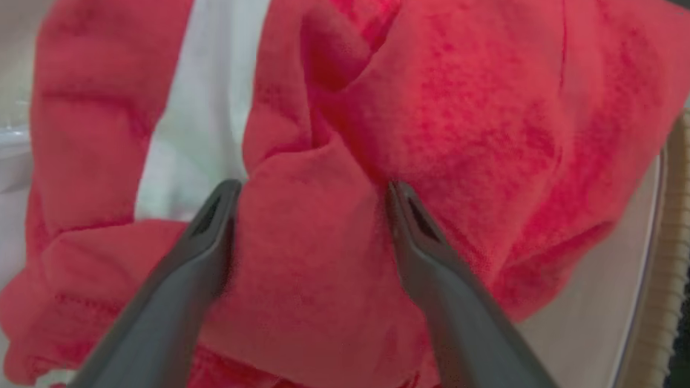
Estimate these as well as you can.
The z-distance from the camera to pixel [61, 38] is 7 cm.
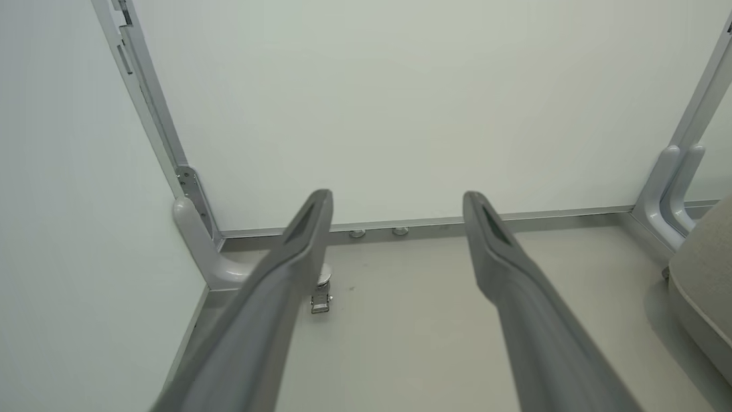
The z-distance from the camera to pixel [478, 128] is 56 cm.
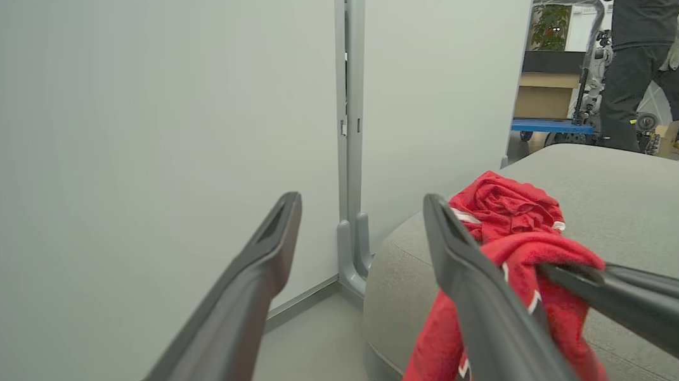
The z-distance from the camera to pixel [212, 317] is 6 cm.
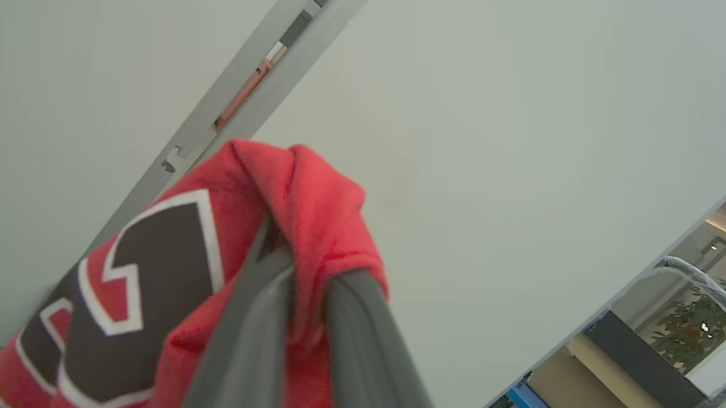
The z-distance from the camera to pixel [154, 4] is 43 cm.
